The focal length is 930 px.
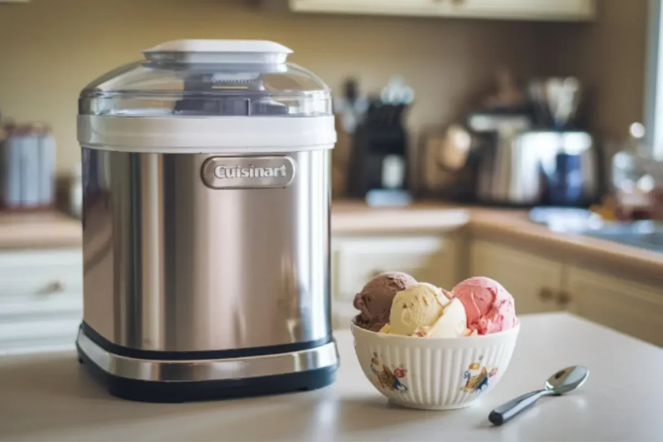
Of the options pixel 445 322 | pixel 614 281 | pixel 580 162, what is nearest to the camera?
pixel 445 322

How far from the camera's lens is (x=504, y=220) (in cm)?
260

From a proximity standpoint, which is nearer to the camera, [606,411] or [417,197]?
[606,411]

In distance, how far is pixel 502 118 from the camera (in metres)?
3.07

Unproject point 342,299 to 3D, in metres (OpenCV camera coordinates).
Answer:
(0.03, 0.22, 2.57)

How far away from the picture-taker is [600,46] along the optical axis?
3123 millimetres

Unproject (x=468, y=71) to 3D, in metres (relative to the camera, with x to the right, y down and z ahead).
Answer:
(0.48, -0.53, 3.27)

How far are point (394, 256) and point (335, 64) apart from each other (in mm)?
799

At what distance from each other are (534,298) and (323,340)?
4.53 ft

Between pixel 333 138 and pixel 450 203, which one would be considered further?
pixel 450 203

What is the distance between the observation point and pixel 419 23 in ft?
10.4

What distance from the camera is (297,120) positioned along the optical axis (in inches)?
42.3

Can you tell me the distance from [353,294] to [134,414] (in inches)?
63.3

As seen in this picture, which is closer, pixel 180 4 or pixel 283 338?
pixel 283 338

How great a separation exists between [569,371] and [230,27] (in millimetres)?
2103

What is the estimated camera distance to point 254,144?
1.05 m

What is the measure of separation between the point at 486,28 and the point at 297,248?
2.37m

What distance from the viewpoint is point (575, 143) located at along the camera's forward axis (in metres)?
2.88

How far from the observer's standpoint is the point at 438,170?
317 cm

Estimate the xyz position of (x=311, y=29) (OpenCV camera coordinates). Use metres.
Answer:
(-0.07, -0.63, 3.05)

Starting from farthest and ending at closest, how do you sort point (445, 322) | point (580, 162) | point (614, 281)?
point (580, 162)
point (614, 281)
point (445, 322)

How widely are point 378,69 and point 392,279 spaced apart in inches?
85.5

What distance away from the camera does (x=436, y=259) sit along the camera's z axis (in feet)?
8.75
